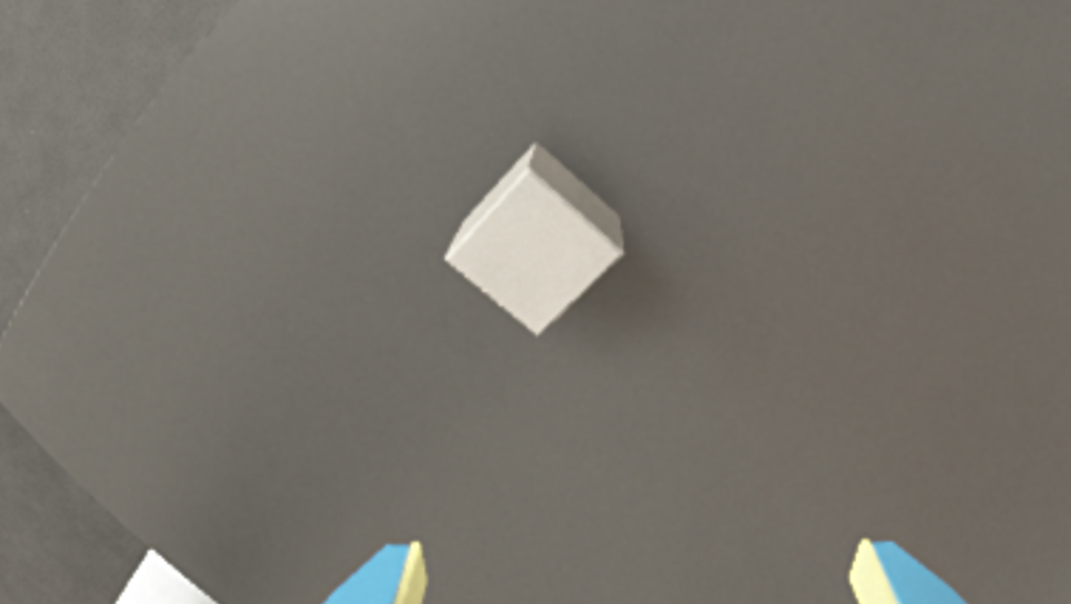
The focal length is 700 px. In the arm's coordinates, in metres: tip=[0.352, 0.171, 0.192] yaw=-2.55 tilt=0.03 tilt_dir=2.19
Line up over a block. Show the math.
Block: pixel (536, 239)
Going straight down, the gripper lands at: (617, 275)
Gap right in the image ≈ -0.022 m
Gap up in the image ≈ 0.023 m
Image right, in the arm's axes = (cos(yaw), sin(yaw)) = (cos(-2.55), sin(-2.55)) = (-0.830, -0.558)
Image up, in the arm's axes = (-sin(yaw), cos(yaw)) = (0.558, -0.830)
Move = gap right * image right + gap up * image up = -0.022 * (-0.830, -0.558) + 0.023 * (0.558, -0.830) = (0.031, -0.007) m
Goal = tip + move = (0.352, 0.171) + (0.031, -0.007) = (0.383, 0.164) m
Distance to move = sqrt(0.031^2 + (-0.007)^2) = 0.032 m
Lined up before the move (within 0.02 m)? 0.032 >= 0.02, so no
